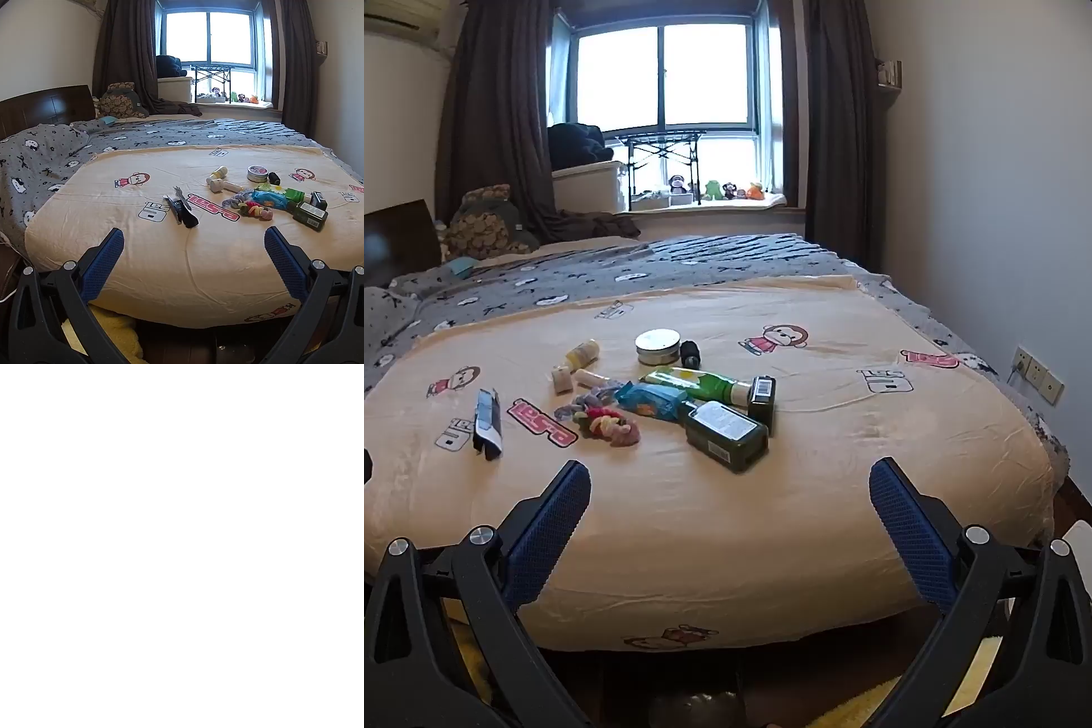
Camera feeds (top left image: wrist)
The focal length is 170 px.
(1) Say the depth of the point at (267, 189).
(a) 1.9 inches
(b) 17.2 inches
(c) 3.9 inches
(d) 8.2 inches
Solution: b
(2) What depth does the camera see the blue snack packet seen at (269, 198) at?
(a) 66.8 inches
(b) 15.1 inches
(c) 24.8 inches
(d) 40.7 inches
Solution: b
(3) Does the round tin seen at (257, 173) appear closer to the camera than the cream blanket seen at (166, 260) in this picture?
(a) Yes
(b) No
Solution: b
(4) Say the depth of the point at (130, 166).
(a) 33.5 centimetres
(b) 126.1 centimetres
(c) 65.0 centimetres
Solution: c
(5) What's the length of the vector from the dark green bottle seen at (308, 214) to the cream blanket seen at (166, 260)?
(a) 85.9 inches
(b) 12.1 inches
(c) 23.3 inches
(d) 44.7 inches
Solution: b
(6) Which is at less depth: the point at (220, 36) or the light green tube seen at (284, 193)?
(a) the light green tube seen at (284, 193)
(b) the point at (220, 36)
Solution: a
